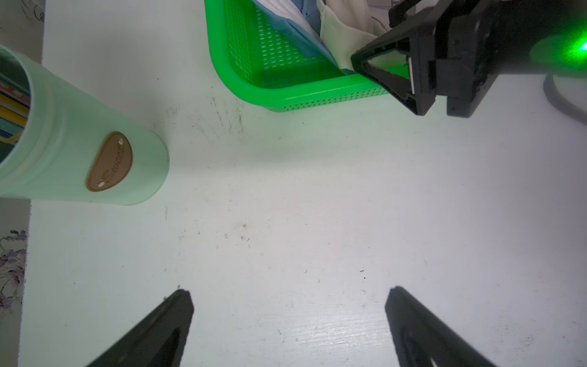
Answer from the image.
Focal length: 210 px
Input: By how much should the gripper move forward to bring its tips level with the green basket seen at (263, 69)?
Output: Approximately 28.1 centimeters
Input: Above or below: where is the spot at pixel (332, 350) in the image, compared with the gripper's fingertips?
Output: Below
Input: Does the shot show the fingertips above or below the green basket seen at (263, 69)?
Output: Below
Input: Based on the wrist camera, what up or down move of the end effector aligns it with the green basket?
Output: 8.8 centimeters up
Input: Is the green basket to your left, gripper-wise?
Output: Yep
